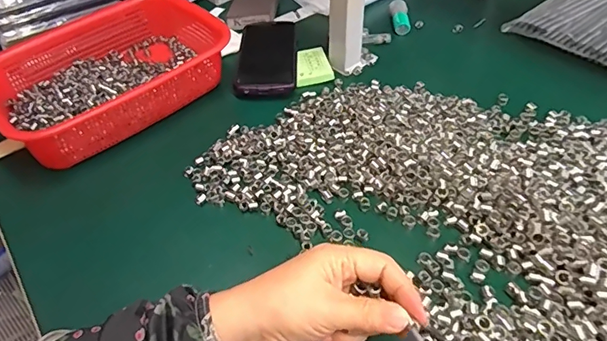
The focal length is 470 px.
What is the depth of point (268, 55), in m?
0.624
